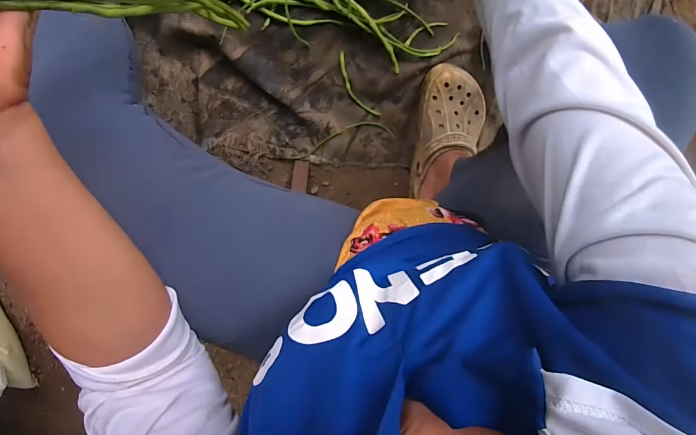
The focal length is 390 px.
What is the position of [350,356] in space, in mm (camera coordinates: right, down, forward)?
(1, 82, 219)

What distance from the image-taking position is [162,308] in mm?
244

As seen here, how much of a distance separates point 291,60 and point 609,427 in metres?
0.57

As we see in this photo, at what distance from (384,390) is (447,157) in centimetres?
43.2

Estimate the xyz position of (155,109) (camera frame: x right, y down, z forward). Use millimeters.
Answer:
(-308, -165, 549)

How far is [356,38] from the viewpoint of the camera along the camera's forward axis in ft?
1.77

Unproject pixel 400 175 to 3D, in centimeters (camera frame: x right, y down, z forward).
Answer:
(9.2, -7.3, 67.8)

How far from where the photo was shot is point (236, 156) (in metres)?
0.61

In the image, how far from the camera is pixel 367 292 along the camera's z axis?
0.27 m

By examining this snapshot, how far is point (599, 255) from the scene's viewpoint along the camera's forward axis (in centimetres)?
16.7

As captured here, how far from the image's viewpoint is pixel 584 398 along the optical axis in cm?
12.8

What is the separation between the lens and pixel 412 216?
1.282 feet

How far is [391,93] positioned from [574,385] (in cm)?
52.8

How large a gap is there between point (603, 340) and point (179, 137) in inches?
12.32

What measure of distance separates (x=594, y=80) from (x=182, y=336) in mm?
334

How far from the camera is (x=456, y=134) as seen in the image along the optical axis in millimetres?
552

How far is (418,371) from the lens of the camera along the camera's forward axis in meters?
0.20
